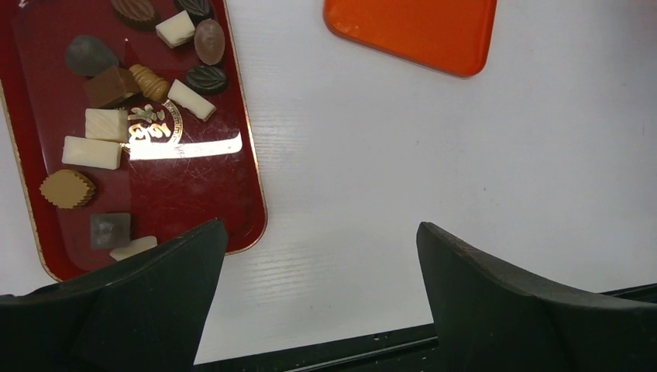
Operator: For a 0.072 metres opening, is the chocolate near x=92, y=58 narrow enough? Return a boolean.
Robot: True
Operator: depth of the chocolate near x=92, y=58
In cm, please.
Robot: 25.1
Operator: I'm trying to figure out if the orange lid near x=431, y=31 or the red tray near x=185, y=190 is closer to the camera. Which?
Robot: red tray
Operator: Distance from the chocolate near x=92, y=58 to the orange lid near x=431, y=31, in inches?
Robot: 12.2
